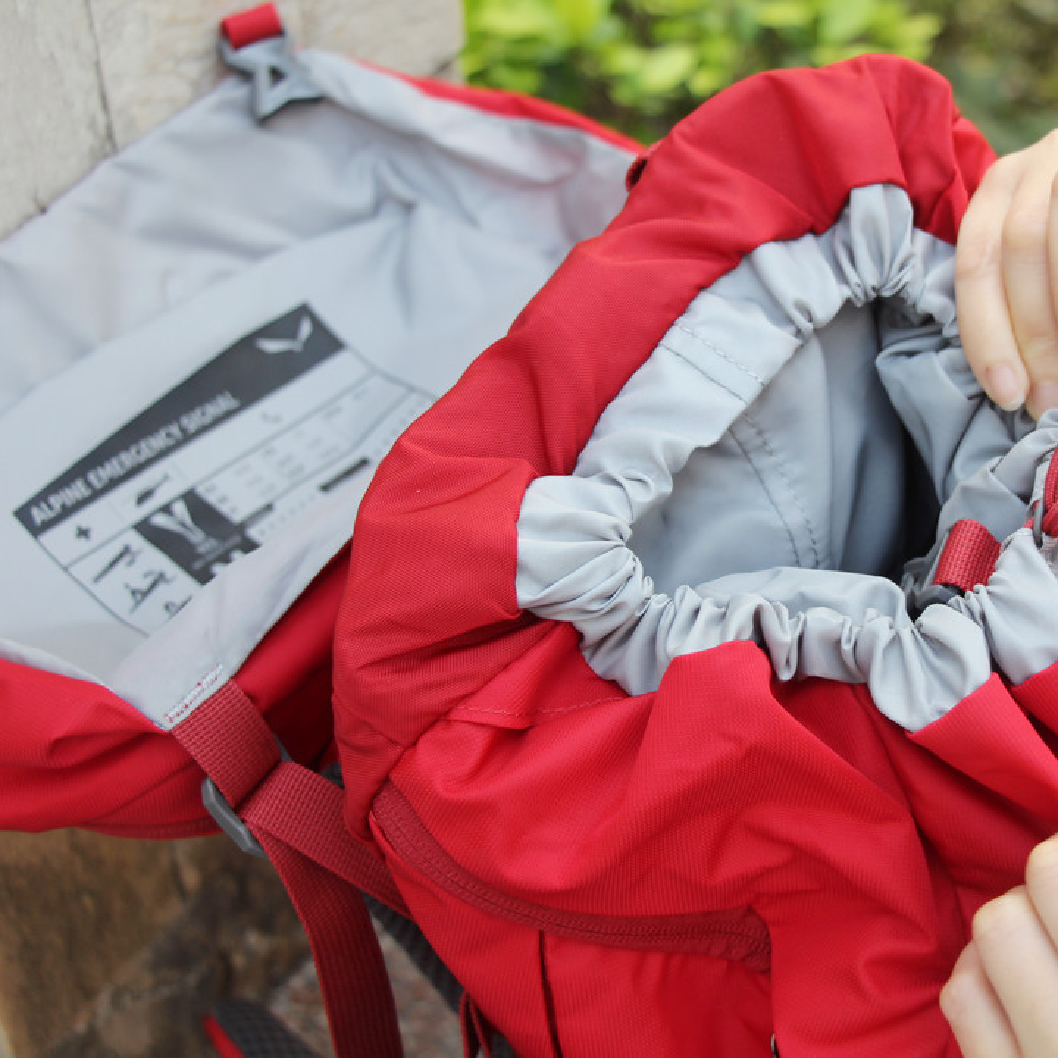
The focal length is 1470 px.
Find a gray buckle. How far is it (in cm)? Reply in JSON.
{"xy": [232, 817], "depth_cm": 34.5}
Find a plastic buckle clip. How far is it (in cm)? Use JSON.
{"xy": [271, 74], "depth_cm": 45.4}
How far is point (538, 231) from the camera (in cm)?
46.9
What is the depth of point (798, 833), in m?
0.320
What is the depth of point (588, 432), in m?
0.347
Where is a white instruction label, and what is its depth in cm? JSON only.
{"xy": [218, 466], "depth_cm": 41.3}
